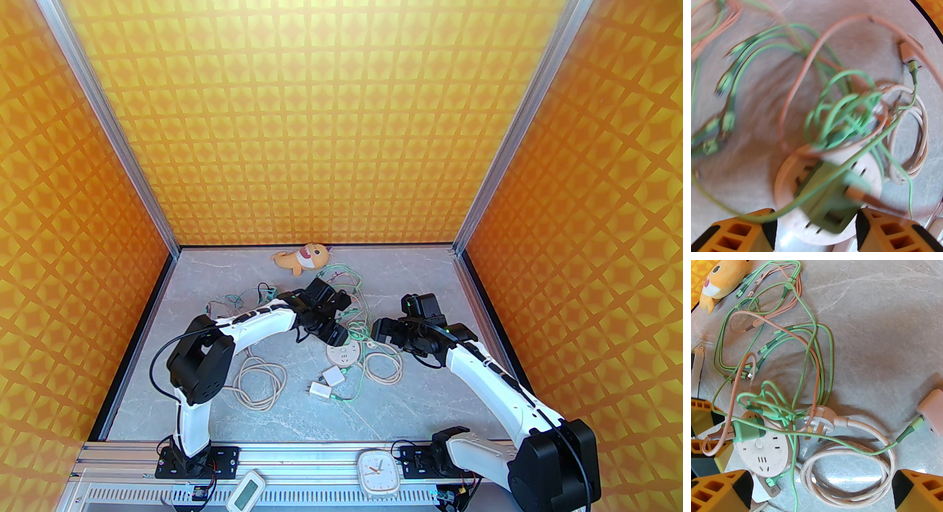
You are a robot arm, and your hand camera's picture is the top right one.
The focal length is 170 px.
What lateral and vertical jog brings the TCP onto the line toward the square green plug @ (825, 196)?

0.5 inches to the right, 0.5 inches up

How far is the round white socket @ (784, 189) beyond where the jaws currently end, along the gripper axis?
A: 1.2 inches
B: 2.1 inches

A: 1.2 inches

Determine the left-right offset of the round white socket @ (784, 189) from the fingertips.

0.6 inches to the left

